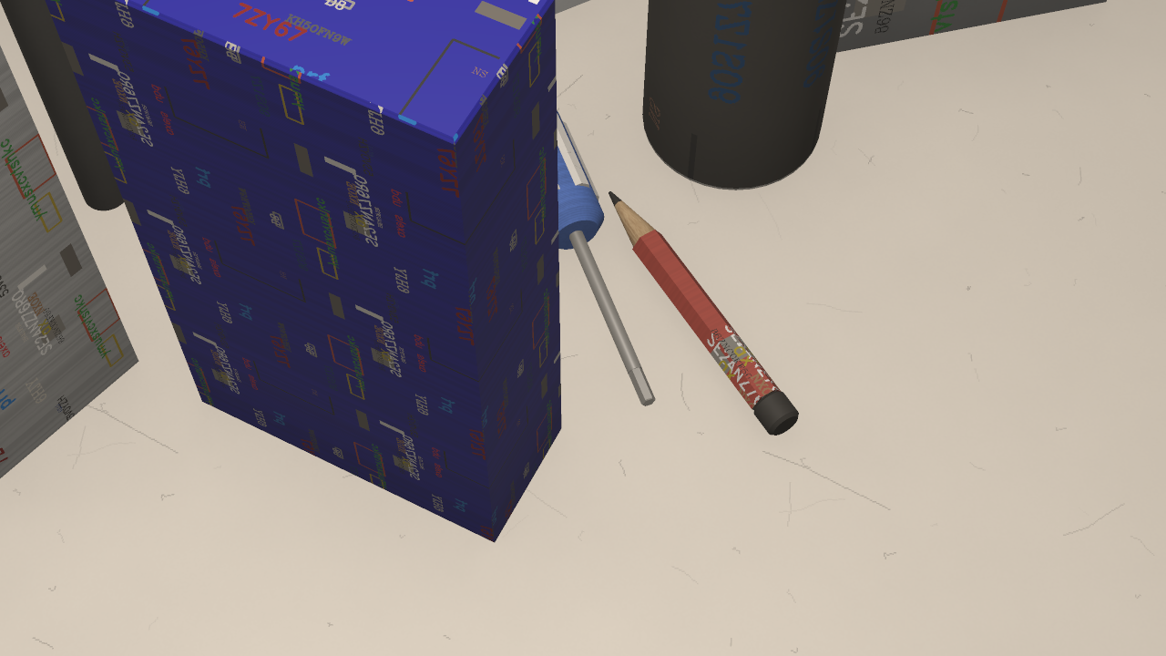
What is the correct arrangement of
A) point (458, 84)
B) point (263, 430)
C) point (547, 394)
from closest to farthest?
1. point (458, 84)
2. point (547, 394)
3. point (263, 430)

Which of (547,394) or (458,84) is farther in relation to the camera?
(547,394)

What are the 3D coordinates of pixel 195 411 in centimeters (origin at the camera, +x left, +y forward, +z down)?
(10.5, 47.2, 2.3)

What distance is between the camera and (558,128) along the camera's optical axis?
497 mm

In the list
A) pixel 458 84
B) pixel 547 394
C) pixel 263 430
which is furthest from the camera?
pixel 263 430

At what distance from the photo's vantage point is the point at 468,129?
0.307m

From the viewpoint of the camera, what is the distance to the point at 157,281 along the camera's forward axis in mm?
419

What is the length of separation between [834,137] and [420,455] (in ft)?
0.563

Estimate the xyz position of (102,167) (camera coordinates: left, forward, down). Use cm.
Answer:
(13.5, 48.9, -4.5)

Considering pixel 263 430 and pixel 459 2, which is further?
pixel 263 430

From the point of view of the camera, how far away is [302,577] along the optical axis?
0.448 metres

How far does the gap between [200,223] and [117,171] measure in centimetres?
2.1

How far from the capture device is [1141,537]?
1.491ft

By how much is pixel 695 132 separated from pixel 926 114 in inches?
3.22

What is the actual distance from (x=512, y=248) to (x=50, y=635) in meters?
0.172

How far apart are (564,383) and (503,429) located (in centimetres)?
6.6

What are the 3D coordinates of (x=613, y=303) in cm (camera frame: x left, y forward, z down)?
(-0.8, 47.7, -0.7)

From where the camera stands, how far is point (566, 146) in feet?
1.620

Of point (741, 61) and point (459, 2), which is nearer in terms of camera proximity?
point (459, 2)

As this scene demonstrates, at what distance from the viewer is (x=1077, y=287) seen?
49.3cm

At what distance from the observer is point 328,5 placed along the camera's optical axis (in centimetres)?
31.8

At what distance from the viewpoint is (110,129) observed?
1.196 feet

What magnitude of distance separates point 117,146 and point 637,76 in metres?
0.202
